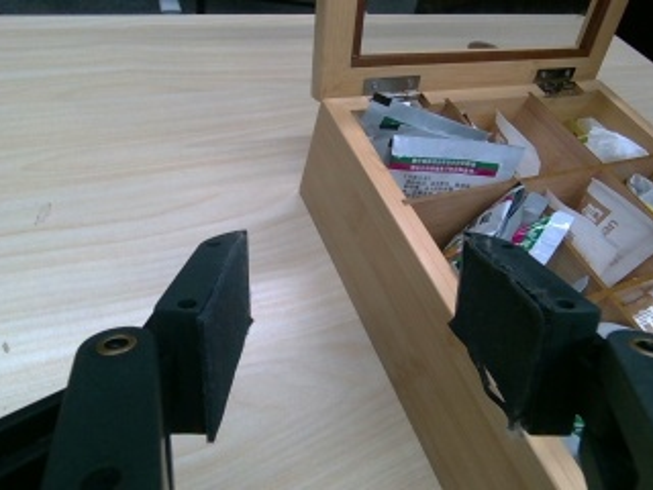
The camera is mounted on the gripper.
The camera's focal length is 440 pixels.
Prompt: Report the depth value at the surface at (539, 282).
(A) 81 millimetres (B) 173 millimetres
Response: (A)

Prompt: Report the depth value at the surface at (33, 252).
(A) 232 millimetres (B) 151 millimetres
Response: (A)

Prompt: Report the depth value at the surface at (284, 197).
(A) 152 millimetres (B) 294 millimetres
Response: (B)

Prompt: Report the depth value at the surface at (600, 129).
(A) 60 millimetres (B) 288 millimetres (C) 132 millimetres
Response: (B)

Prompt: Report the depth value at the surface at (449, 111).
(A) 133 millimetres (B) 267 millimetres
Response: (B)

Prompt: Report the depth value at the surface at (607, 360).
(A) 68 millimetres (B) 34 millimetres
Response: (A)

